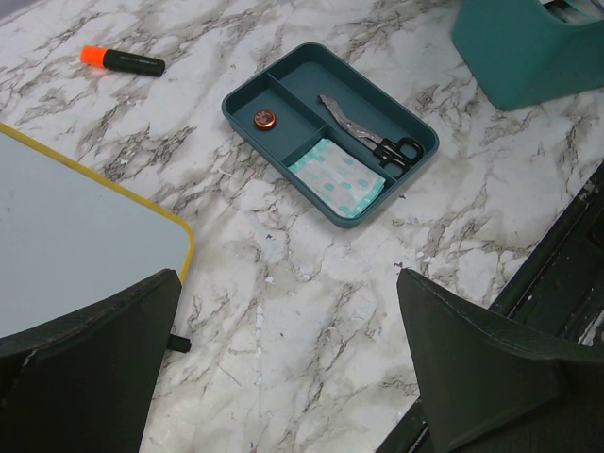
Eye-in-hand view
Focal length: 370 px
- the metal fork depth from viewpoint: No metal fork visible.
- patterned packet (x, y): <337, 177>
